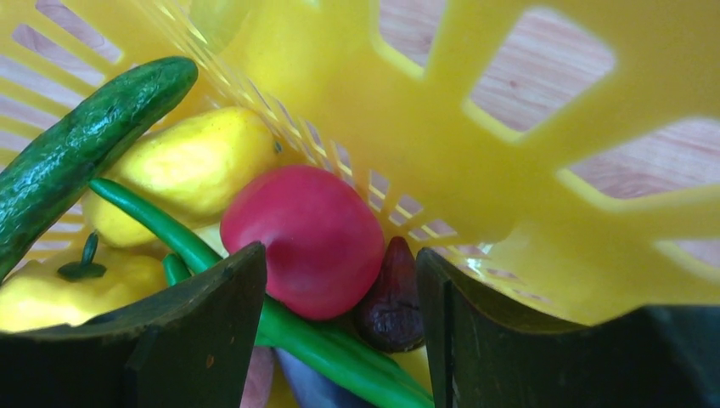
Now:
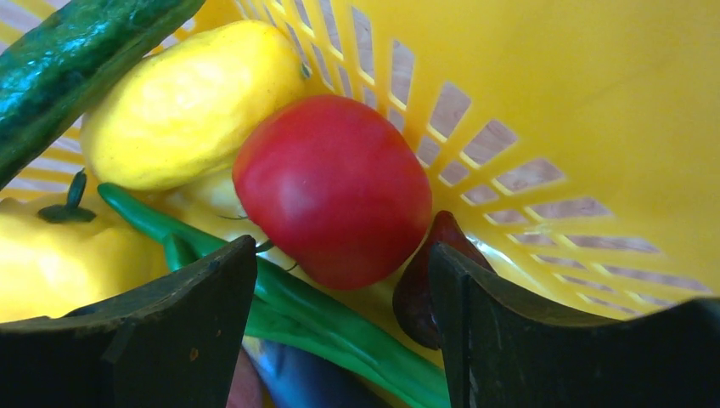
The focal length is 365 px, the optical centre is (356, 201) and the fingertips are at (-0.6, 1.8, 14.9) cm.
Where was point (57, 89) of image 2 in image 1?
[75, 177]
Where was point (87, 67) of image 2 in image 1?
[97, 157]
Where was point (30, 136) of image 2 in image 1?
[52, 213]
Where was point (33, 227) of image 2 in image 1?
[55, 287]
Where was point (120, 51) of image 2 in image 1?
[123, 141]
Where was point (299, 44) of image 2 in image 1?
[270, 125]
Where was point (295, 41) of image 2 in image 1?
[267, 122]
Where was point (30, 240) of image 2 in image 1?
[55, 301]
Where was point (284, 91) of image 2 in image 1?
[261, 163]
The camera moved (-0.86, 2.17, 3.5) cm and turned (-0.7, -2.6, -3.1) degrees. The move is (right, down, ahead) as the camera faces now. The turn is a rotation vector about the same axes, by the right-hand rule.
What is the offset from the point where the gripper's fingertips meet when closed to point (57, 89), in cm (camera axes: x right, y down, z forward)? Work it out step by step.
Match in image 1: (75, 177)
Lens distortion: small
Corrected for the turn = (75, 177) rotated by (0.7, 2.6, 3.1) degrees = (102, 159)
Shift in y = 159 − 89 = 70 px
Pixels from centre = 159 − 201 = -42 px
Depth = (focal length × move down − pixels from centre × move ahead) ÷ shift = (365 × 2.17 − (-42) × 3.5) ÷ 70 = (792.05 − (-147)) ÷ 70 = 939.05 ÷ 70 = 13.4 cm
Right of the camera ≈ -11.1 cm
Down from the camera ≈ -4.2 cm
From the fingertips = (right, down, depth) − fingertips = (-11.1, -4.2, 13.4) − (-0.6, 1.8, 14.9) = (-10.5, -6.0, -1.5) cm
Between the fingers? no
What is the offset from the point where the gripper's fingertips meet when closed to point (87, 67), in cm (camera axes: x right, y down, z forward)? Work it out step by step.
Match in image 1: (97, 157)
Lens distortion: small
Corrected for the turn = (97, 157) rotated by (0.7, 2.6, 3.1) degrees = (123, 141)
Shift in y = 141 − 67 = 74 px
Pixels from centre = 141 − 201 = -60 px
Depth = (focal length × move down − pixels from centre × move ahead) ÷ shift = (365 × 2.17 − (-60) × 3.5) ÷ 74 = (792.05 − (-210)) ÷ 74 = 1002.05 ÷ 74 = 13.5 cm
Right of the camera ≈ -10.1 cm
Down from the camera ≈ -5.0 cm
From the fingertips = (right, down, depth) − fingertips = (-10.1, -5.0, 13.5) − (-0.6, 1.8, 14.9) = (-9.5, -6.8, -1.4) cm
Between the fingers? no
